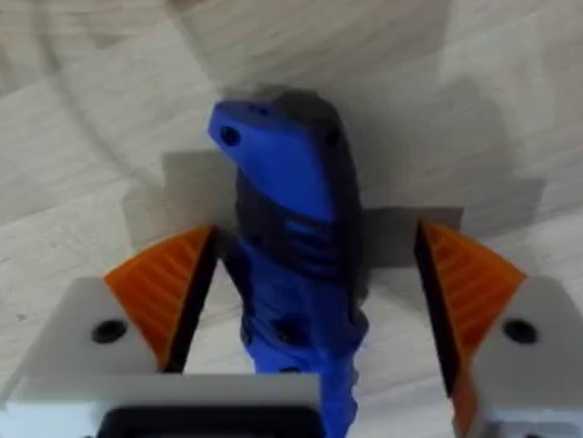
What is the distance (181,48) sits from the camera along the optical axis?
15.7cm

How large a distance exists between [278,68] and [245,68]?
0.039 ft

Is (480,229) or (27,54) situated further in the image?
(480,229)

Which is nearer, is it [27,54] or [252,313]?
[27,54]

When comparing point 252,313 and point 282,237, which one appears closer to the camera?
point 282,237

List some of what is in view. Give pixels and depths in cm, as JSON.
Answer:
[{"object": "blue screwdriver", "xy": [292, 183], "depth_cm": 14.6}]

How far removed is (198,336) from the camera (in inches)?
9.37

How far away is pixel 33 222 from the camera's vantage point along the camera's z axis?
0.198 meters

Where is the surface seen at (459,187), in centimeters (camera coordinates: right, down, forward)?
(7.2, -1.3, 18.9)

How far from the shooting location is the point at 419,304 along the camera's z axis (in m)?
0.226

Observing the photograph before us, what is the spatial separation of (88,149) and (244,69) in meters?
0.071

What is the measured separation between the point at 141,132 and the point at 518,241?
0.172m

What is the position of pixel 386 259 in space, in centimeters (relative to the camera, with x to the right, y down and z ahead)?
(4.5, 1.9, 21.0)

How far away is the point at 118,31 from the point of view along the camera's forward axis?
15.4 cm

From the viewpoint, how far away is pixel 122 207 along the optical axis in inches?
7.62

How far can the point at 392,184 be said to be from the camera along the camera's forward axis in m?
0.188

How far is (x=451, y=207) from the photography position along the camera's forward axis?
7.63 inches

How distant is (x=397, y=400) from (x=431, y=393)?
0.068 ft
